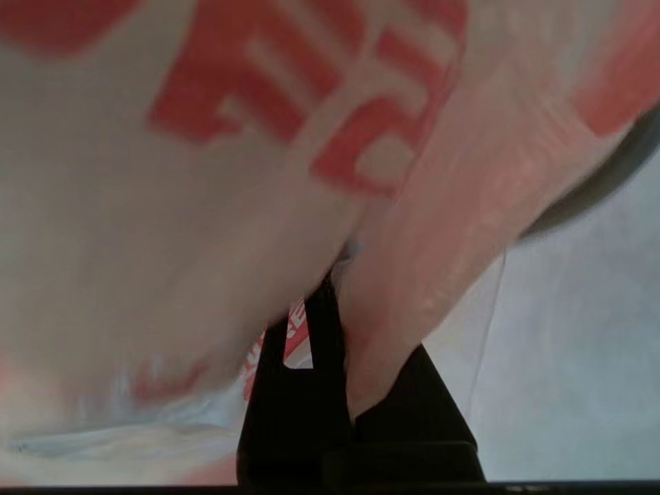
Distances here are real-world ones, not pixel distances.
Prompt: Please estimate how far the spot at pixel (581, 243) lies from the spot at pixel (598, 348). Round it.
Response: 14 cm.

Prompt: The spot at pixel (598, 348) is how far from the camera? Round it.
Response: 49 cm.

Prompt: Looking at this photo, would you say the spot at pixel (587, 397) is nearer to the camera than the spot at pixel (581, 243)?
Response: No.

Prompt: Distance of the spot at pixel (628, 422) relative to the spot at pixel (495, 287)? Round it.
Response: 24 cm.

Prompt: How far would I have to move to get from the spot at pixel (587, 397) to the spot at pixel (654, 414) in a straight line? Round it.
Response: 7 cm.

Prompt: Does the camera see the spot at pixel (654, 414) at a greater distance than the spot at pixel (495, 287)?
Response: Yes.

